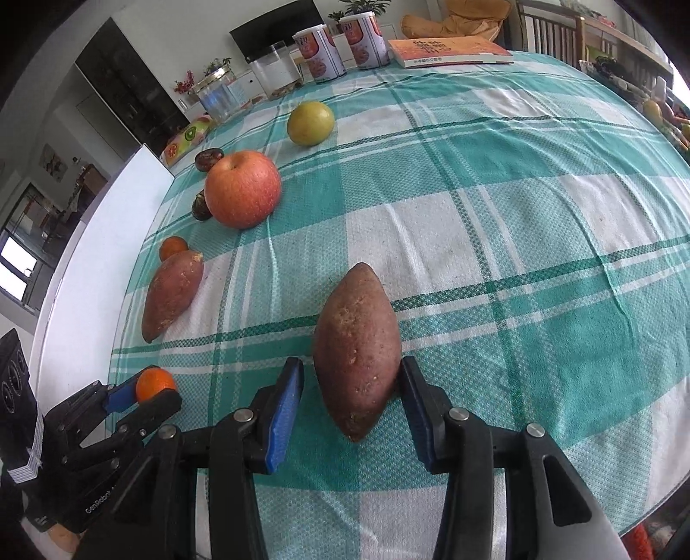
**Question:** How far from the camera would you say the reddish-brown sweet potato at <357, 350> is? In mm, please. No need to be exact.
**Answer:** ~103 mm

**Question:** How far from the camera would you say the yellow-green fruit at <311, 123> is? In mm, please. No need to be exact.
**Answer:** ~219 mm

**Question:** How far from the camera would you say point <136, 418> is? In mm, please. No need to be exact.
**Answer:** ~111 mm

**Question:** How far from the camera would you say point <324, 437> is? In mm, please. No need to be exact.
**Answer:** ~120 mm

**Question:** How far from the camera would you say point <509, 344> is? In mm, please. No need to be exact.
**Answer:** ~113 mm

**Question:** How far from the camera would you say point <250, 422> is? In mm, please. No need to be exact.
**Answer:** ~73 mm

**Question:** please estimate depth for point <491, 199>
In mm, please. No need to be exact.
**Answer:** ~153 mm

